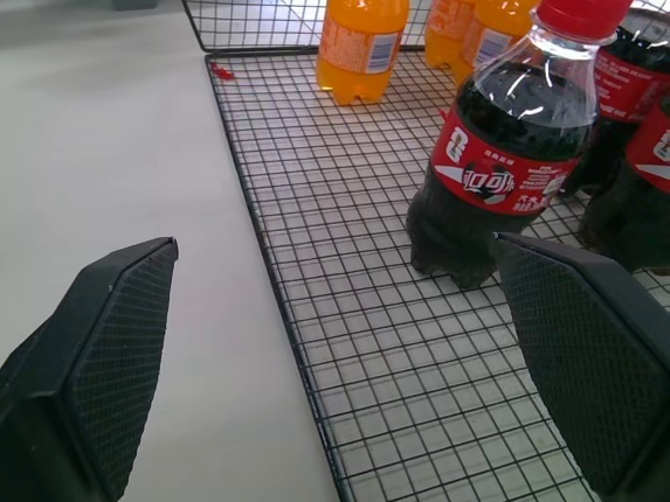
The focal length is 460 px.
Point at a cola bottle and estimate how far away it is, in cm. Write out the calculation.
Location: (506, 145)
Edges: (455, 97), (582, 155)
Apparent span = √((582 − 455)² + (155 − 97)²) = 140 px
True span ≈ 5.9 cm
Distance = focal length × true span / apparent span = 460 × 5.9 / 140 = 19.4 cm
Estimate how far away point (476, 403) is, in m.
0.215
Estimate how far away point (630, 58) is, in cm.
25.0
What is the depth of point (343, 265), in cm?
26.3
